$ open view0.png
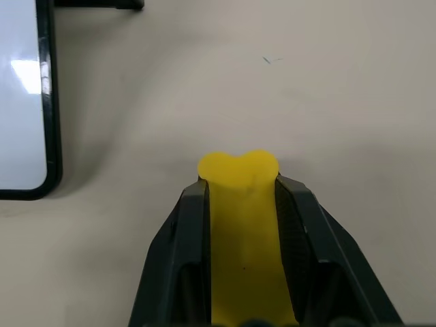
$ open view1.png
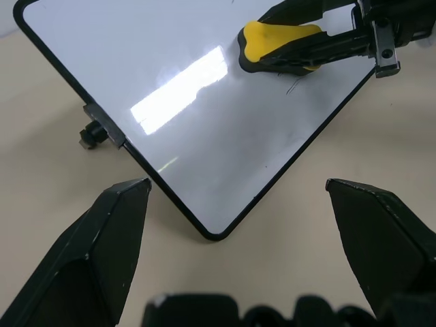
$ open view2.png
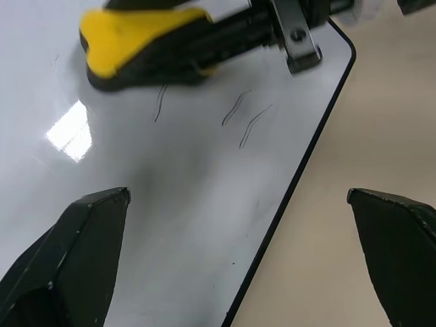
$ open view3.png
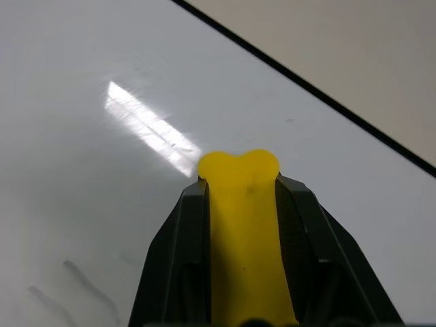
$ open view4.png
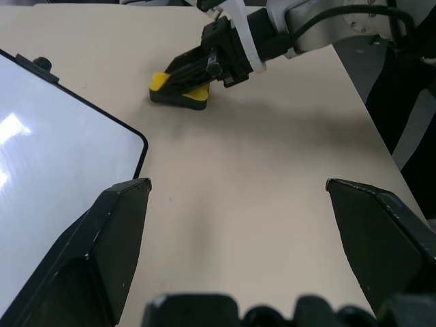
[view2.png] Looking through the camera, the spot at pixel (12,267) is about sixty-two millimetres away.
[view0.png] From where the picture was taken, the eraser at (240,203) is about ninety-three millimetres away.
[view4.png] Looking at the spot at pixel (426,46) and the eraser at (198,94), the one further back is the eraser at (198,94).
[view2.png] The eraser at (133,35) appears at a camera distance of one hundred fifty-three millimetres.
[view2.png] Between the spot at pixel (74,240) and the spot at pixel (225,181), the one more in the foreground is the spot at pixel (74,240).
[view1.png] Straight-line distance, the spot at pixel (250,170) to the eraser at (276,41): ninety-seven millimetres.
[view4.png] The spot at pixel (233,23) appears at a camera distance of two hundred fifty-six millimetres.
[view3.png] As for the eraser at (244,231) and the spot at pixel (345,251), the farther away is the eraser at (244,231).
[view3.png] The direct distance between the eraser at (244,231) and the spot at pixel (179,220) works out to thirty millimetres.
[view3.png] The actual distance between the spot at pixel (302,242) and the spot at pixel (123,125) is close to ninety-one millimetres.
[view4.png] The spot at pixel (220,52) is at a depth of two hundred seventy millimetres.
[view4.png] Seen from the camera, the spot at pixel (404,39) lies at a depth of two hundred thirty-nine millimetres.
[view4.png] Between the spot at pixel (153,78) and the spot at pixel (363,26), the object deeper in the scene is the spot at pixel (153,78).
